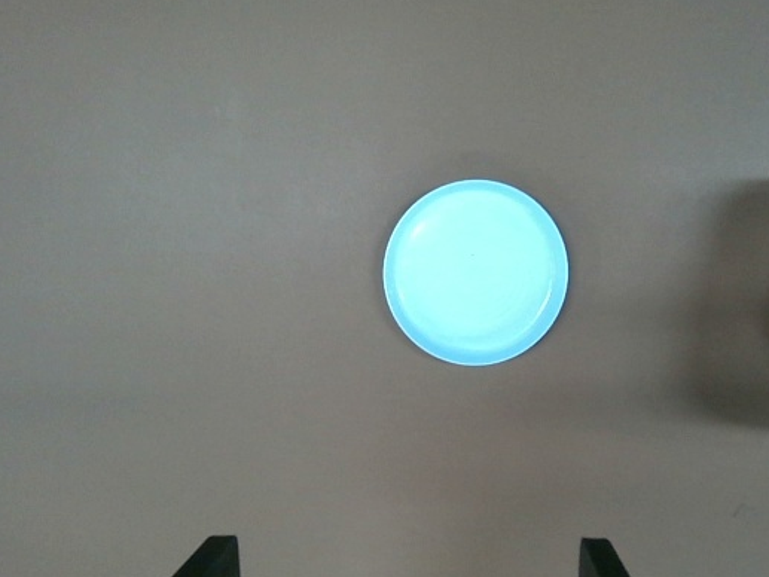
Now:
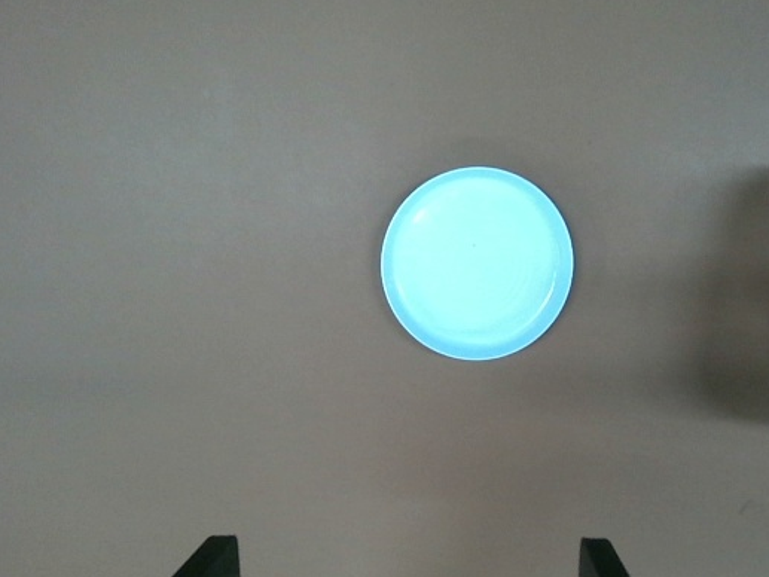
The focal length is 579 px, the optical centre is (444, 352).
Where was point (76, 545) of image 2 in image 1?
[82, 549]
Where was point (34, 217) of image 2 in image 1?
[50, 228]
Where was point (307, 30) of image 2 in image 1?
[314, 51]
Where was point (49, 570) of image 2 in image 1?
[55, 574]
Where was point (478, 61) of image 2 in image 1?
[476, 81]
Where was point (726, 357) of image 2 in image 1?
[717, 363]
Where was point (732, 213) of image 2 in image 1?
[720, 224]
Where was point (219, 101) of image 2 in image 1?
[230, 118]
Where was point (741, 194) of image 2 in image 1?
[728, 205]
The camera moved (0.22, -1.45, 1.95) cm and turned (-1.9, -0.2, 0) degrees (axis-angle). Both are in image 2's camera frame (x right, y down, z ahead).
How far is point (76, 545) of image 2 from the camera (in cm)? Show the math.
Same point in image 1: (82, 549)
Lens distortion: small
Corrected for the turn = (82, 549) rotated by (1.9, 0.2, 0) degrees = (89, 527)
Disparity in y = 527 - 545 = -18 px
Pixels from centre = 527 - 352 = 175 px
Depth = (focal length × move down - pixels from centre × move ahead) / disparity = (579 × (-1.45) - 175 × 1.95) / (-18) = (-839.55 - 341.25) / (-18) = -1180.8 / (-18) = 65.6 cm
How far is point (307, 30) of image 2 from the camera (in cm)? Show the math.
Same point in image 1: (314, 51)
Lens distortion: small
Corrected for the turn = (314, 51) rotated by (1.9, 0.2, 0) degrees = (314, 26)
Disparity in x = 314 - 307 = 7 px, too small to triangulate
Depth ≈ 53.3 cm
